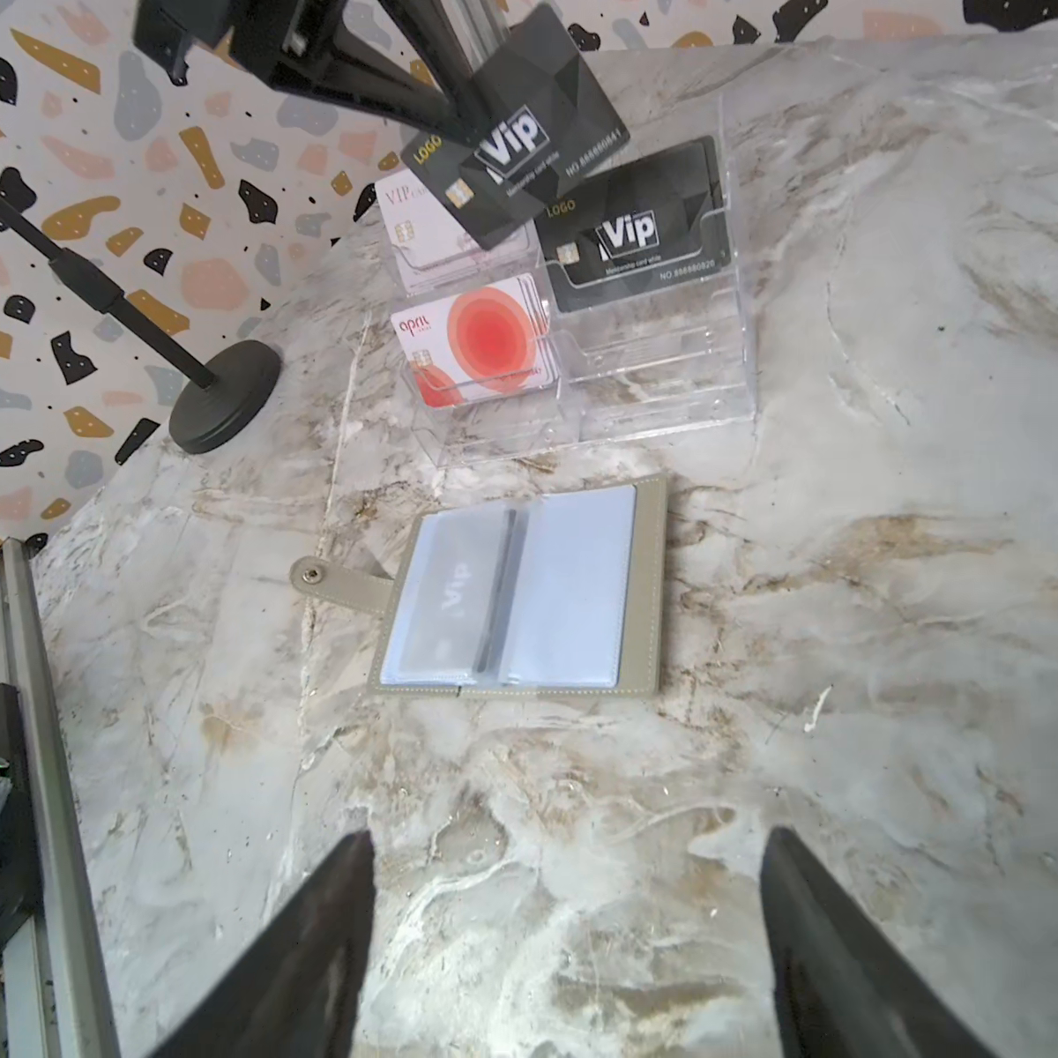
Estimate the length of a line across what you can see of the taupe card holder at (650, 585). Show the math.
Actual span ≈ 9.9 cm
Opposite edges: (479, 504), (480, 696)
Span in pixels = √((480 - 479)² + (696 - 504)²) = 192 px
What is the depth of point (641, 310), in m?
0.371
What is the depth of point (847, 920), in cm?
7.3
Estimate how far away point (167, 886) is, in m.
0.307
